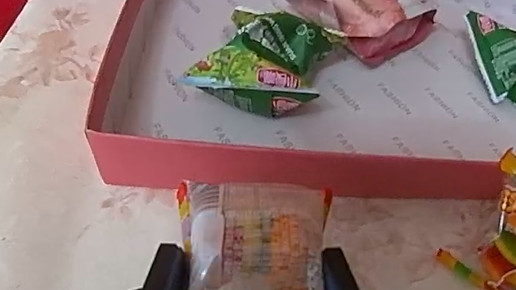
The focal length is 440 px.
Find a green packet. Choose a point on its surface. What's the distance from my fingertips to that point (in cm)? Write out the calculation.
Where the fingertips would meet: pixel (245, 258), depth ≈ 13.1 cm
Green packet: pixel (258, 72), depth ≈ 17.1 cm
Ahead = object depth − fingertip depth = 17.1 − 13.1 = 4.0 cm
Right of the fingertips ≈ 0.5 cm
Down from the fingertips ≈ -6.3 cm
Distance = √(ahead² + right² + down²) = √(4.0² + 0.5² + (-6.3)²) = 7.5 cm
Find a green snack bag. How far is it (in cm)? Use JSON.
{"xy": [503, 52], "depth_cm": 19.5}
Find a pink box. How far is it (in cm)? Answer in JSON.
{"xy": [404, 126], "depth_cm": 19.3}
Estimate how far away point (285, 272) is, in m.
0.11
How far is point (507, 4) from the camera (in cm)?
26.8
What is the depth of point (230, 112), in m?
0.19
